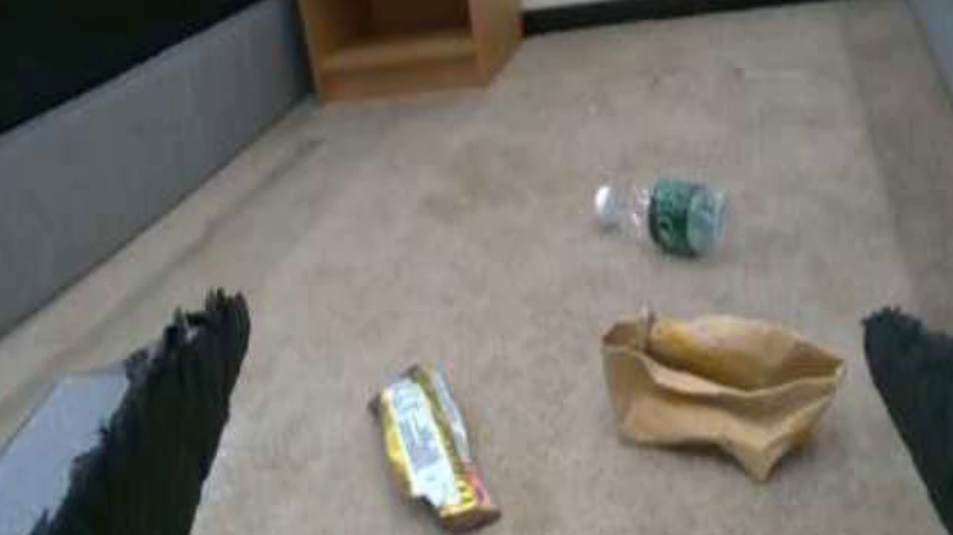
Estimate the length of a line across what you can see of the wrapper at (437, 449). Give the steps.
True size ≈ 7.2 cm
Edges: (390, 467), (468, 438)
Size in pixels = √((468 − 390)² + (467 − 438)²) = 83 px
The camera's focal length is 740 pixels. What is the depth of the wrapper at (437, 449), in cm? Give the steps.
Distance from the camera = focal length × true size ÷ size in pixels = 740 × 7.2 ÷ 83 = 64.2 cm
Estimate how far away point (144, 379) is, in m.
0.093
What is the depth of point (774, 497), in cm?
56.5
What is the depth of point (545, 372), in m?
0.739
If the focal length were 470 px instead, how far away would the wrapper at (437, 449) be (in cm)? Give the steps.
Distance from the camera = focal length × true size ÷ size in pixels = 470 × 7.2 ÷ 83 = 40.8 cm
